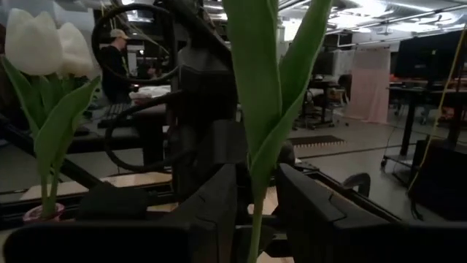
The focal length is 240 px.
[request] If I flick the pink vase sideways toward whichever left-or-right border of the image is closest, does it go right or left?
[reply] left
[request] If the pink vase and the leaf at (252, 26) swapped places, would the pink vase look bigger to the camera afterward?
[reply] yes
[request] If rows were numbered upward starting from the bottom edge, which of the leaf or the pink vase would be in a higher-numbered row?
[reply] the leaf
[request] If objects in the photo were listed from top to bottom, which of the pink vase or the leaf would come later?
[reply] the pink vase
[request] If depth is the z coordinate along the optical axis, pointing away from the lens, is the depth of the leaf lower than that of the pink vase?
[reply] yes
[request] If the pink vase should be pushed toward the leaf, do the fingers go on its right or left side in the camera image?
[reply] left
